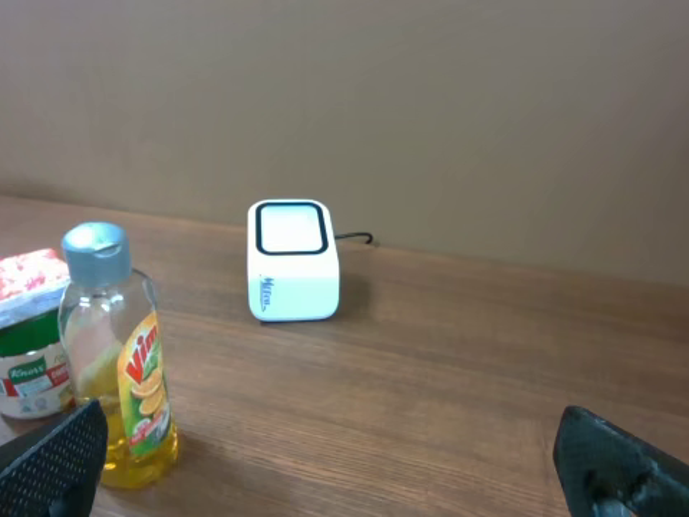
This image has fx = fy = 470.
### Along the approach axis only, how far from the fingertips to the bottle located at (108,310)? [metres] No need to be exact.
0.14 metres

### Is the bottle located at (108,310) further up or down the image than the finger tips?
up

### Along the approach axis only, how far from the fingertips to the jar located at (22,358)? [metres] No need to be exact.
0.18 metres

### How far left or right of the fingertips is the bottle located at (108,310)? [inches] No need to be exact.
left by 5 inches

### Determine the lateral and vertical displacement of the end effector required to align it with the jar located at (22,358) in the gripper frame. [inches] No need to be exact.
left by 8 inches and down by 5 inches

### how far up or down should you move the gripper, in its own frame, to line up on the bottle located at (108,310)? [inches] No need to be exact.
down by 2 inches

